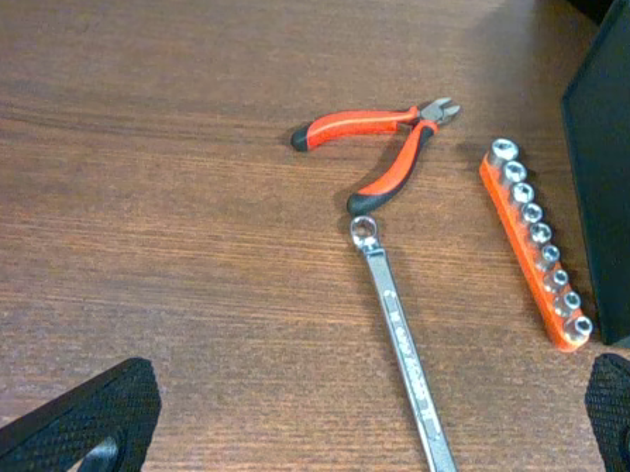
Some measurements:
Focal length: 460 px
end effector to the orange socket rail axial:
13.9 cm
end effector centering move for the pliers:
2.0 cm to the left; 0.1 cm up
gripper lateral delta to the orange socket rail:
8.0 cm to the right
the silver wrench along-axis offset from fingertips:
15.2 cm
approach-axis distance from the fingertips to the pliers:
20.5 cm
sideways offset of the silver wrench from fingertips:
0.6 cm to the left
